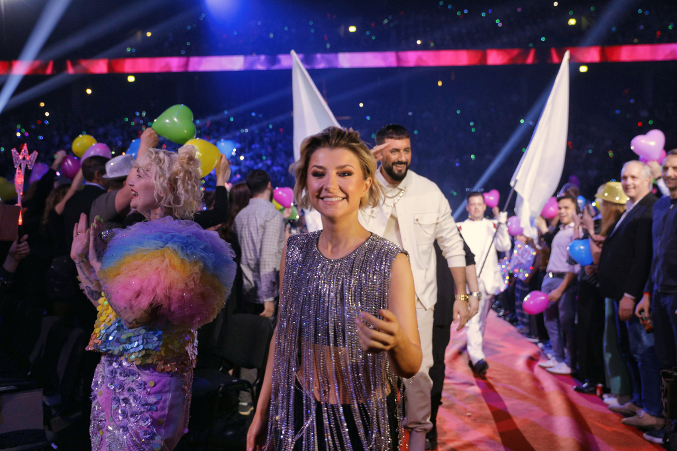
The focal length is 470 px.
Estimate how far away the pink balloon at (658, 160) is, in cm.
519.9
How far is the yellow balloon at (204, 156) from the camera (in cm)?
364.5
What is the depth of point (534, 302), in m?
5.285
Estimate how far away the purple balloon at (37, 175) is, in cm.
566.8
